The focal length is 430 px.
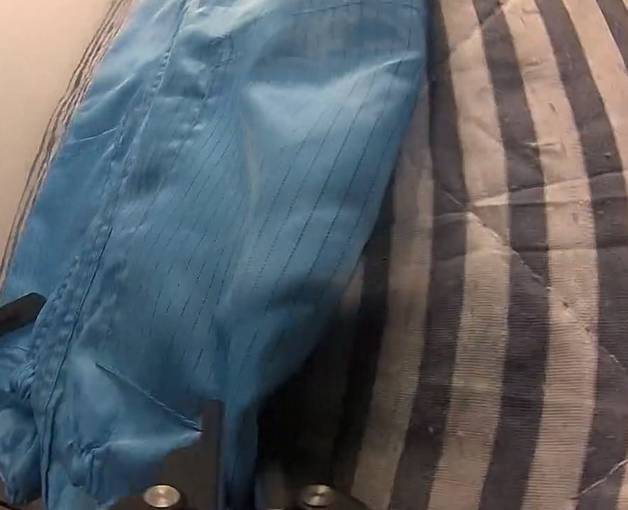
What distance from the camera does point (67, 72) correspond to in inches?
19.91

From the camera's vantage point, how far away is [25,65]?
1.492 ft

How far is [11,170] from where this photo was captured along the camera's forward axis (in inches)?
17.53

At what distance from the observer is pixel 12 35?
437mm

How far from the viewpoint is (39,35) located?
0.47 meters

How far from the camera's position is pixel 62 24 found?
49.5 cm

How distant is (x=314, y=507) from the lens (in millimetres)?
72
